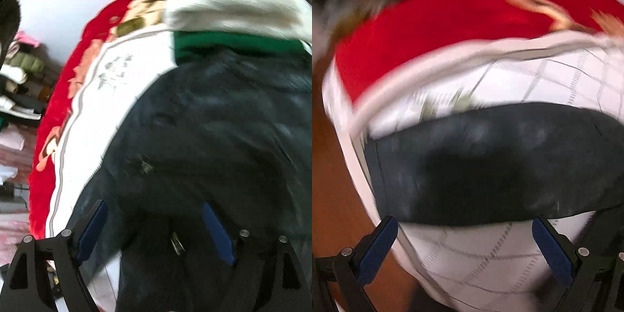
Prompt: Distance, the large dark navy garment at <503, 161> to the point at <383, 39>? Measure in m. Answer in JSON.
Response: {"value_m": 0.254}

Prompt: From this vantage point, how far off is the large dark navy garment at <503, 161>? Measure in m. Answer in JSON.
Response: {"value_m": 0.157}

Prompt: Now find how far the point at <401, 33> is from the point at <459, 57>. Measure in m. Answer in JSON.
Response: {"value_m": 0.109}

